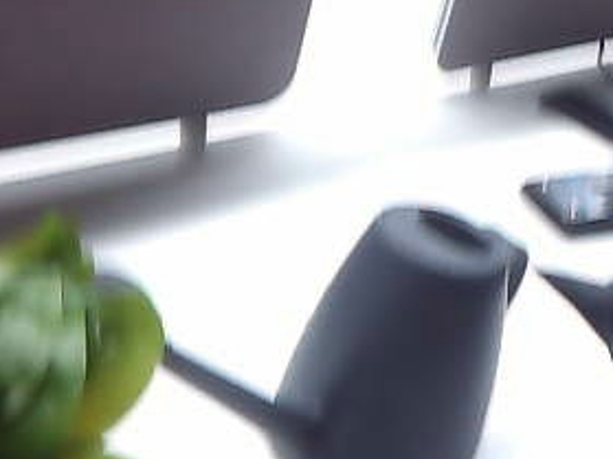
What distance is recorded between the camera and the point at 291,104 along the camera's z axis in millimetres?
1021

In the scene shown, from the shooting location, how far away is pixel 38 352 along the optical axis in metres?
0.32

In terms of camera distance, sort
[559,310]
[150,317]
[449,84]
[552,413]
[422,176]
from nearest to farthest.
[150,317] < [552,413] < [559,310] < [422,176] < [449,84]

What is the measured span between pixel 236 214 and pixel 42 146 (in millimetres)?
160

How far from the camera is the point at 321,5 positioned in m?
1.25

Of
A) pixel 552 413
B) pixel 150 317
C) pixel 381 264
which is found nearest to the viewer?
pixel 150 317

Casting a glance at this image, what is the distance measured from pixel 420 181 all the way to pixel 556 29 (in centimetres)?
34.9

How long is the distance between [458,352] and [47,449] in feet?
0.97

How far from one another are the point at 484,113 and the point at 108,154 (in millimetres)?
427

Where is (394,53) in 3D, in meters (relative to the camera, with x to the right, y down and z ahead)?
(0.104, -0.208, 1.170)

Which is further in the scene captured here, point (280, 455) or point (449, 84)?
point (449, 84)

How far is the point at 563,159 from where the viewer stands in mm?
1036

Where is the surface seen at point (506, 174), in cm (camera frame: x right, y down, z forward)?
(20.0, -5.5, 98.5)

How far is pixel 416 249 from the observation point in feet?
1.79

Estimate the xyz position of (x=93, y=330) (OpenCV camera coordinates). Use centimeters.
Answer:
(-6.8, 3.2, 32.9)

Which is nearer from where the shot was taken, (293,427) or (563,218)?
(293,427)

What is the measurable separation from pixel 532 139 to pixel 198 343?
51.2 centimetres

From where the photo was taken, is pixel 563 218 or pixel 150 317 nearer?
pixel 150 317

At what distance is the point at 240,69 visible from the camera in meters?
0.89

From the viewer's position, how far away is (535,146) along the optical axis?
104.8cm

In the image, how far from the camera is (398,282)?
54.6 cm

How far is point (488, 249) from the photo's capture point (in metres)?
0.57

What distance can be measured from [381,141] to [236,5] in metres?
0.23
